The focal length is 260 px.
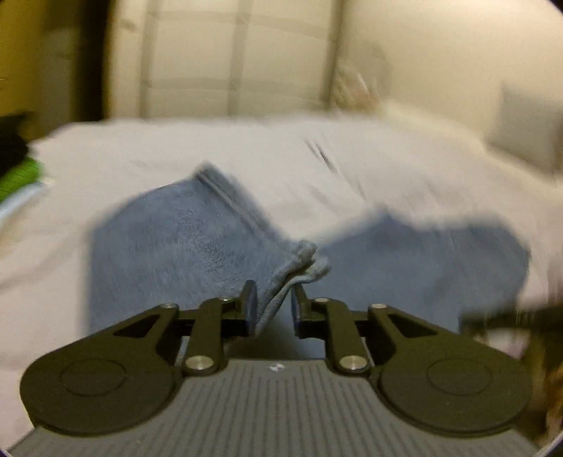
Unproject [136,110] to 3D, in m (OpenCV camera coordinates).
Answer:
(-1.177, -0.953, 1.802)

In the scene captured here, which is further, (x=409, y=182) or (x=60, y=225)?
(x=409, y=182)

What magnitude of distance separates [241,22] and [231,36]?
160 millimetres

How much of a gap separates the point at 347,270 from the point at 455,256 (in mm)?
207

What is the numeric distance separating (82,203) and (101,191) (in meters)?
0.061

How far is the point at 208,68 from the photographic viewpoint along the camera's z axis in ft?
5.923

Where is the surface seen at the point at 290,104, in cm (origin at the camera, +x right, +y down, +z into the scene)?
(10.2, -107.1, 216.6)

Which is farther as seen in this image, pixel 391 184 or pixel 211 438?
pixel 391 184

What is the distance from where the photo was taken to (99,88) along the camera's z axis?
226.0cm

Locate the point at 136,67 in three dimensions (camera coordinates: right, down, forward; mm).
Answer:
(-1136, -1266, 1597)

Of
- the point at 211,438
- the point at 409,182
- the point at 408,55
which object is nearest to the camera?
the point at 211,438

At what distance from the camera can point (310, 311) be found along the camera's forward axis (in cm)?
10.3

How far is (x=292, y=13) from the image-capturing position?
1.734 meters

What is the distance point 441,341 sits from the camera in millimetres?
61

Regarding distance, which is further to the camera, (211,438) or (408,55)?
(408,55)

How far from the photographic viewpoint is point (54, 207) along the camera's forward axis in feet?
1.330

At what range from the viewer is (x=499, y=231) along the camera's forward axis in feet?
1.389

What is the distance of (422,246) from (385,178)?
1.165ft

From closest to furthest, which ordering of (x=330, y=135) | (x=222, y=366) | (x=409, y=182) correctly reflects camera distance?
(x=222, y=366), (x=409, y=182), (x=330, y=135)

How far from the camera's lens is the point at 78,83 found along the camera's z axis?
205.9cm

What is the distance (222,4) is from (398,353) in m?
2.405

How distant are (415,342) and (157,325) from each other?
81mm

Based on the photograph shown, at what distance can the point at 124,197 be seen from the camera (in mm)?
491
